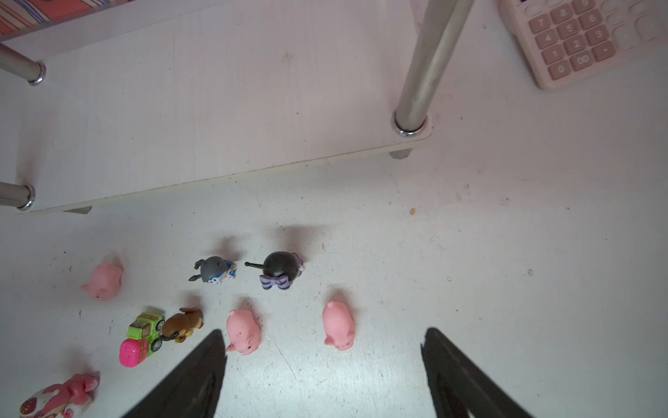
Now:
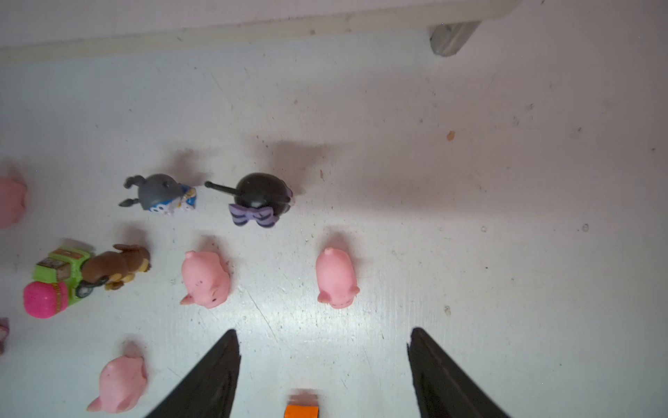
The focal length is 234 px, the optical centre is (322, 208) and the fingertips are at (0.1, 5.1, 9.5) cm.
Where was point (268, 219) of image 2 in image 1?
[285, 283]
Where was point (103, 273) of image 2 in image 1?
[175, 329]
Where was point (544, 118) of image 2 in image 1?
[478, 193]
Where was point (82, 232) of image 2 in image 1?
[157, 300]
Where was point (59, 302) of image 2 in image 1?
[141, 354]
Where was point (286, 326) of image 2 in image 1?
[304, 369]
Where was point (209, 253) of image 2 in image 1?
[245, 310]
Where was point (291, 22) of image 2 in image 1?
[294, 164]
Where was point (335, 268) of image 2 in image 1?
[335, 317]
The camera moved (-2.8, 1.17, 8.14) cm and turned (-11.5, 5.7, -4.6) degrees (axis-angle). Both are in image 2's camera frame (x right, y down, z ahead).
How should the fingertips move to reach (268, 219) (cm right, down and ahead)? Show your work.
In image 1: (285, 283)
Lens distortion: small, but non-square pixels can throw off triangulation
Depth by eye ~ 15.4 cm
Right of the camera = (x - centre x) * depth / focal length = (268 - 322) * 15.4 / 234 = -3.6 cm
Down from the camera = (y - centre y) * depth / focal length = (219 - 208) * 15.4 / 234 = 0.7 cm
Offset = (right, down, depth) - fingertips = (-3.6, 0.7, 15.4) - (0.1, 5.1, 9.5) = (-3.7, -4.4, 5.9) cm
Between the fingers? no
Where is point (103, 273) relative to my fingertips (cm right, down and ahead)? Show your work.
In image 1: (175, 329)
Lens distortion: small
Corrected for the turn = (175, 329) rotated by (11.5, -5.7, 4.6) degrees = (146, 268)
Parallax in x = 146 - 103 = 43 px
Pixels from centre = 146 - 322 = -176 px
Depth = (focal length * move right - pixels from centre * move ahead) / parallax = (234 * (-2.8) - (-176) * 8.14) / 43 = (-655.2 - (-1432.64)) / 43 = 777.44 / 43 = 18.1 cm
Right of the camera ~ -16.9 cm
Down from the camera ~ 4.7 cm
Offset = (right, down, depth) - fingertips = (-16.9, 4.7, 18.1) - (0.1, 5.1, 9.5) = (-17.0, -0.4, 8.6) cm
Between the fingers? no
